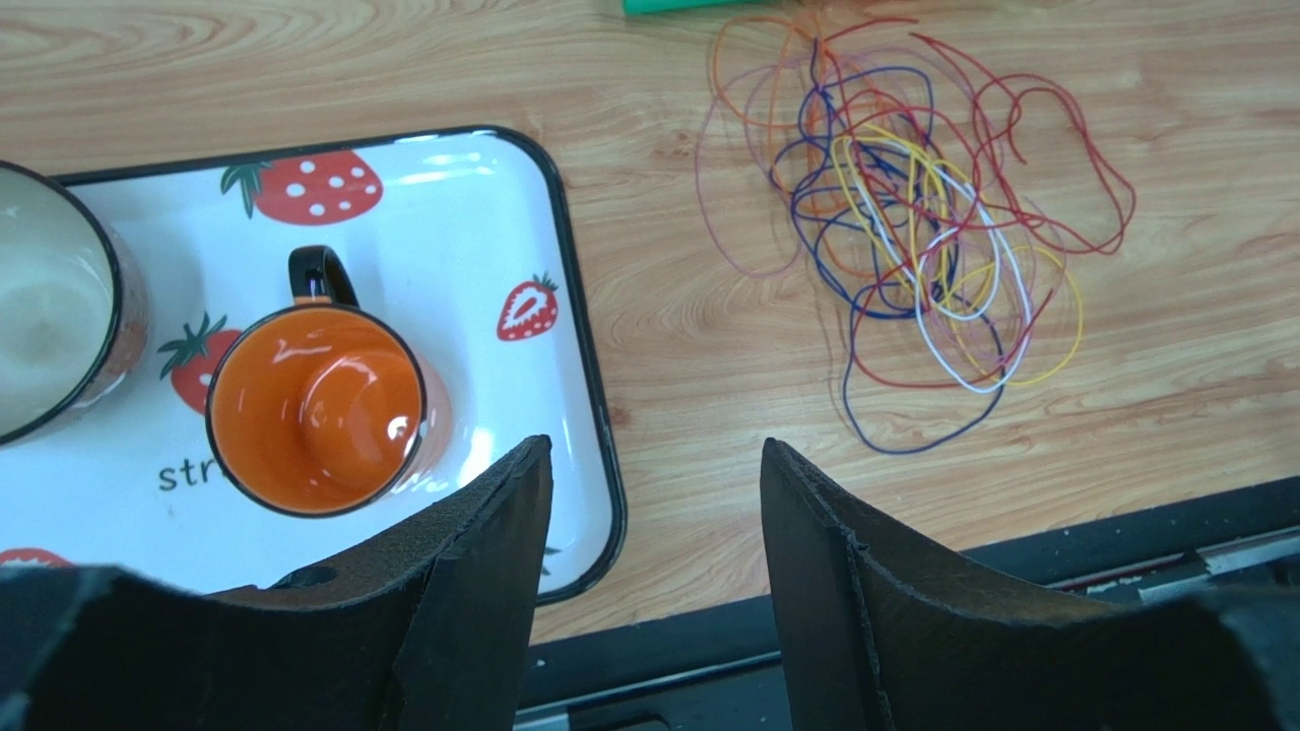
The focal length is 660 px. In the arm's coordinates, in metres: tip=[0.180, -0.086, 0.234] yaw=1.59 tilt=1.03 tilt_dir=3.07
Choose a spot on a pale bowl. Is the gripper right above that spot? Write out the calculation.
Pale bowl: pixel (47, 321)
Where the gripper would land: (601, 463)
Gap right in the picture: about -0.280 m
Gap up in the picture: about 0.068 m
Picture right, in the arm's axes = (cos(yaw), sin(yaw)) = (cos(1.59), sin(1.59)) = (-0.019, 1.000)
Picture up, in the arm's axes = (-sin(yaw), cos(yaw)) = (-1.000, -0.019)
Move = gap right * picture right + gap up * picture up = -0.280 * (-0.019, 1.000) + 0.068 * (-1.000, -0.019) = (-0.063, -0.281) m
Target = tip + move = (0.180, -0.086) + (-0.063, -0.281) = (0.117, -0.367) m
Length of the move = sqrt((-0.063)^2 + (-0.281)^2) = 0.288 m
Lined up (within 0.02 m)? 0.288 >= 0.02, so no
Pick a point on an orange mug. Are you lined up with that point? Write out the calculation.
Orange mug: pixel (316, 412)
Where the gripper would land: (601, 463)
Gap right in the picture: about -0.150 m
Gap up in the picture: about 0.025 m
Picture right, in the arm's axes = (cos(yaw), sin(yaw)) = (cos(1.59), sin(1.59)) = (-0.019, 1.000)
Picture up, in the arm's axes = (-sin(yaw), cos(yaw)) = (-1.000, -0.019)
Move = gap right * picture right + gap up * picture up = -0.150 * (-0.019, 1.000) + 0.025 * (-1.000, -0.019) = (-0.022, -0.150) m
Target = tip + move = (0.180, -0.086) + (-0.022, -0.150) = (0.158, -0.236) m
Length of the move = sqrt((-0.022)^2 + (-0.150)^2) = 0.152 m
Lined up (within 0.02 m)? 0.152 >= 0.02, so no
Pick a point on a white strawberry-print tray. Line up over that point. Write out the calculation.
White strawberry-print tray: pixel (457, 199)
Where the gripper would land: (601, 463)
Gap right in the picture: about -0.085 m
Gap up in the picture: about 0.149 m
Picture right, in the arm's axes = (cos(yaw), sin(yaw)) = (cos(1.59), sin(1.59)) = (-0.019, 1.000)
Picture up, in the arm's axes = (-sin(yaw), cos(yaw)) = (-1.000, -0.019)
Move = gap right * picture right + gap up * picture up = -0.085 * (-0.019, 1.000) + 0.149 * (-1.000, -0.019) = (-0.147, -0.088) m
Target = tip + move = (0.180, -0.086) + (-0.147, -0.088) = (0.033, -0.174) m
Length of the move = sqrt((-0.147)^2 + (-0.088)^2) = 0.171 m
Lined up to begin with (within 0.02 m)? 0.171 >= 0.02, so no
